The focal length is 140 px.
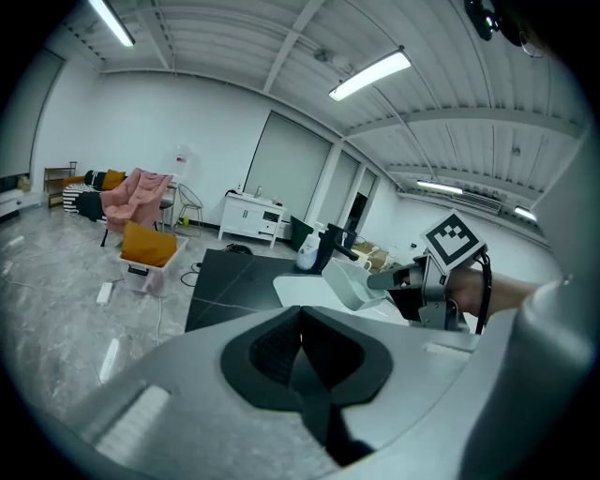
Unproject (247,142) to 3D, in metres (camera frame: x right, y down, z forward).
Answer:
(-0.980, -1.803, 2.223)

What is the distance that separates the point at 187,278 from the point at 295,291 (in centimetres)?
129.2

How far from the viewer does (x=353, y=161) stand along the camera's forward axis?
3405mm

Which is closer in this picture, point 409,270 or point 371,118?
point 409,270

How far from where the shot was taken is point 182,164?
174.5cm

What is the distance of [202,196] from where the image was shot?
2193mm

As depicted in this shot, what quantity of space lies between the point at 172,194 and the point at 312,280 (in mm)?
2542

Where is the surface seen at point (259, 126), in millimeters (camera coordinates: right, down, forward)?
(-771, -2143, 2196)

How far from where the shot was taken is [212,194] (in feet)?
7.457

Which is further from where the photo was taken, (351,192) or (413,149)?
(351,192)

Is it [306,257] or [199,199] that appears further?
[199,199]

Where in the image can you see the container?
(349,282)

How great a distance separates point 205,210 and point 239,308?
270.8 cm

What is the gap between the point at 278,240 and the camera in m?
3.110

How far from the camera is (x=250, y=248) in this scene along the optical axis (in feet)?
7.418

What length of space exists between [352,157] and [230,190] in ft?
10.274

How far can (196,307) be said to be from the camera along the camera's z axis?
0.201 m

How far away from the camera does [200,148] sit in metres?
1.895
